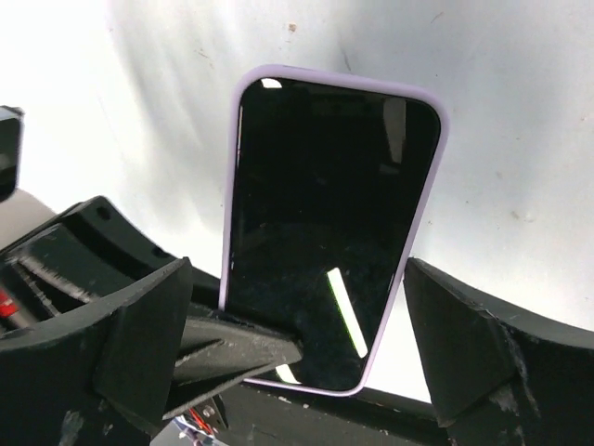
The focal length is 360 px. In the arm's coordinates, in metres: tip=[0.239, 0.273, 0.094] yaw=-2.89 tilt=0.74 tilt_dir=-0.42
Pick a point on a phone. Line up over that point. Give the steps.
Phone: pixel (326, 224)
Going straight down, the gripper lands at: (298, 266)
Offset right in the image ≈ 0.009 m
Offset up in the image ≈ 0.019 m
Image right, in the arm's axes = (cos(yaw), sin(yaw)) = (cos(-2.89), sin(-2.89)) = (-0.969, -0.249)
Image up, in the arm's axes = (-sin(yaw), cos(yaw)) = (0.249, -0.969)
Move = offset right * image right + offset up * image up = 0.009 * (-0.969, -0.249) + 0.019 * (0.249, -0.969) = (-0.004, -0.021) m
Target = tip + move = (0.239, 0.273) + (-0.004, -0.021) = (0.235, 0.252) m
Length of the move = sqrt((-0.004)^2 + (-0.021)^2) = 0.021 m
Lined up already (within 0.02 m)? 0.021 >= 0.02, so no
